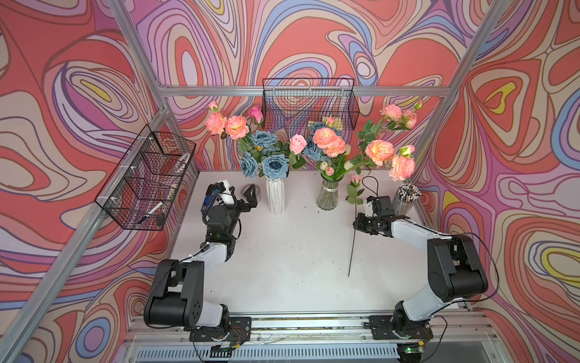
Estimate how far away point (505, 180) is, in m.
0.690
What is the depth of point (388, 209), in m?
0.760
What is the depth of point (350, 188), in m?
1.029
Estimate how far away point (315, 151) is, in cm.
78.8
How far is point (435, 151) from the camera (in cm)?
105.2
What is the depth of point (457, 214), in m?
0.901
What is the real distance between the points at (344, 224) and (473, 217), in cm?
47.6
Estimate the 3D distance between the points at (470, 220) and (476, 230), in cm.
4.5
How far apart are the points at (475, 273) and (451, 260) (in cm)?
5.5
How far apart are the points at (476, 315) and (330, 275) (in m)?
0.525
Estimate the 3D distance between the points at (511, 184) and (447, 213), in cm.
30.4
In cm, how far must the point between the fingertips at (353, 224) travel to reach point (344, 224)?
5.9
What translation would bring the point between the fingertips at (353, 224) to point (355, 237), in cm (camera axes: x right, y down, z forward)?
-0.3, 5.3, -3.5
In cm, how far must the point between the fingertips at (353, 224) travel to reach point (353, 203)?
9.6
